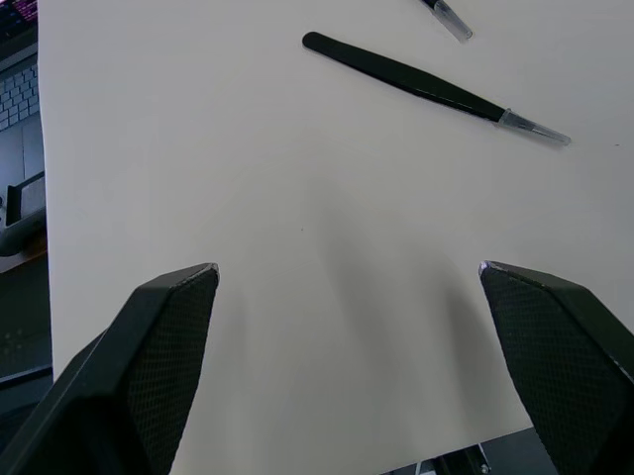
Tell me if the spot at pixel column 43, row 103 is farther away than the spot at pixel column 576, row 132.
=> yep
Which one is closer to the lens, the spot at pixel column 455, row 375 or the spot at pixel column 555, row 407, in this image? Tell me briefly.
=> Looks like the spot at pixel column 555, row 407.
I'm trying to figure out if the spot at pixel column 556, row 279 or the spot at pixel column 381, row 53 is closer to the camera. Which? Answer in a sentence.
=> The spot at pixel column 556, row 279 is closer.
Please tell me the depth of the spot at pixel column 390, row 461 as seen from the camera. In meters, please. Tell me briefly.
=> Approximately 0.115 meters.
